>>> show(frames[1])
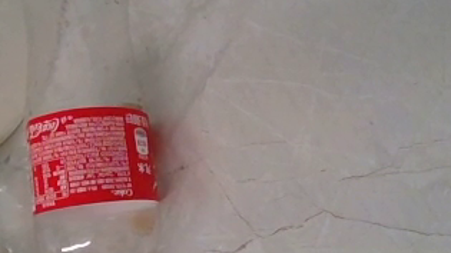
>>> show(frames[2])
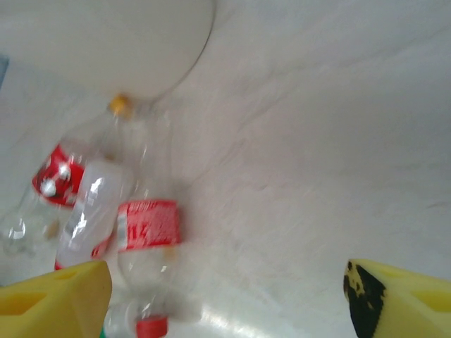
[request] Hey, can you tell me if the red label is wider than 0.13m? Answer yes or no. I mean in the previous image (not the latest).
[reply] No.
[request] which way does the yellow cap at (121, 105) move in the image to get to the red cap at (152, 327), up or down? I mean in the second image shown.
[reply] down
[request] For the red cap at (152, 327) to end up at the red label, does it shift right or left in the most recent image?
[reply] left
